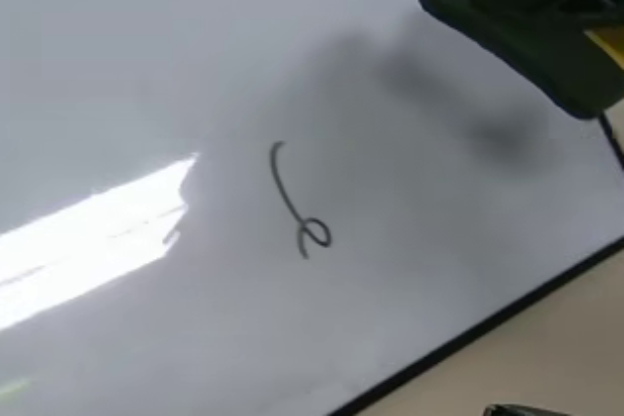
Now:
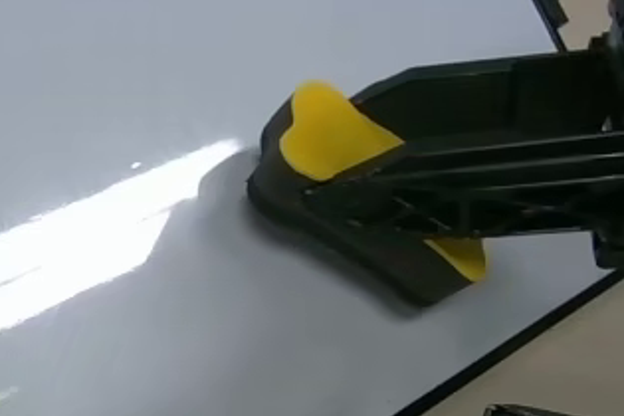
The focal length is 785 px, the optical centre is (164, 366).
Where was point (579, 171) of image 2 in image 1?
moved
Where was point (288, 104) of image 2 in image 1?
moved
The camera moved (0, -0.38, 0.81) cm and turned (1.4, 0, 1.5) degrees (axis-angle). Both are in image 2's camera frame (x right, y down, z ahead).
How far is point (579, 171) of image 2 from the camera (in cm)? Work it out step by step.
Match in image 1: it moved, so can't triangulate
Estimated depth ≈ 17.5 cm
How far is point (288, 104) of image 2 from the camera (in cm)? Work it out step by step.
Match in image 1: it moved, so can't triangulate
Estimated depth ≈ 20.0 cm
